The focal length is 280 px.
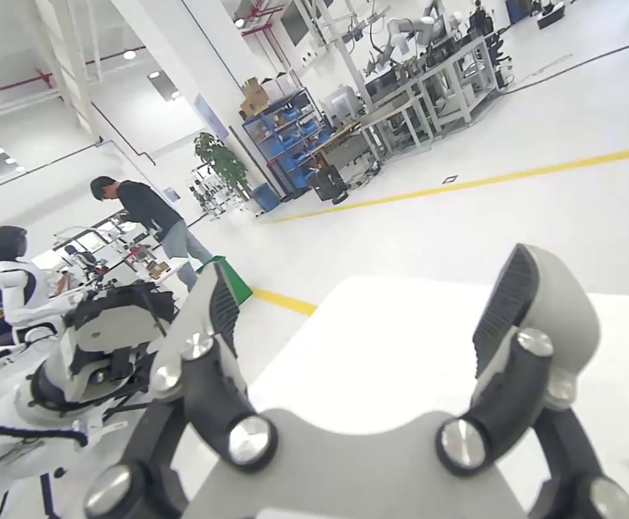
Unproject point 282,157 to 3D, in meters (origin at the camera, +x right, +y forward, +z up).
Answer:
(-0.494, 4.743, 1.733)

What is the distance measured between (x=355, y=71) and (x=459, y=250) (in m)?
3.341

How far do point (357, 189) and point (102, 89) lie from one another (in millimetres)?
5464

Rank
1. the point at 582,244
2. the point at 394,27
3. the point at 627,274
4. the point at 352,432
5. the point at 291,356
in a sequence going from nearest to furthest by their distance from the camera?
the point at 352,432
the point at 291,356
the point at 627,274
the point at 582,244
the point at 394,27

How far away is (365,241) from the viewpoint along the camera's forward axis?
236.4 centimetres

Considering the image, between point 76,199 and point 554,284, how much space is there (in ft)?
24.689

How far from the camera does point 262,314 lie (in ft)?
7.814

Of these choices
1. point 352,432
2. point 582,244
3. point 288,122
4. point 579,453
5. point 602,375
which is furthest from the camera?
point 288,122

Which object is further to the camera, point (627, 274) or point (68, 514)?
point (68, 514)

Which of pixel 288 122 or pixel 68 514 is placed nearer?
pixel 68 514

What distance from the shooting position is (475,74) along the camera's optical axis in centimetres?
322.1

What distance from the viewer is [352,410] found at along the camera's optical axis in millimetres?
389

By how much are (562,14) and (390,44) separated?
157.02 inches

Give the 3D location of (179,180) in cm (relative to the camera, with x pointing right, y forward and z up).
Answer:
(-279.1, 640.7, 171.6)

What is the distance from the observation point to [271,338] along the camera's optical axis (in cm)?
203.5

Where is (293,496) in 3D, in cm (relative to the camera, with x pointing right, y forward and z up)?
(-0.3, 5.5, -4.3)

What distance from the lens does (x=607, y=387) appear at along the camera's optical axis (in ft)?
0.748

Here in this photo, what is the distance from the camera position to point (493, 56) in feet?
11.294

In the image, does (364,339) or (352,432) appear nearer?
(352,432)

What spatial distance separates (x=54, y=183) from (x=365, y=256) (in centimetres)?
644.8

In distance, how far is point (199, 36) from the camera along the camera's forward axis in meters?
3.895

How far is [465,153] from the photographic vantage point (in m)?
2.560

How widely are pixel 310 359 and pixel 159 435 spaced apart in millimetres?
474
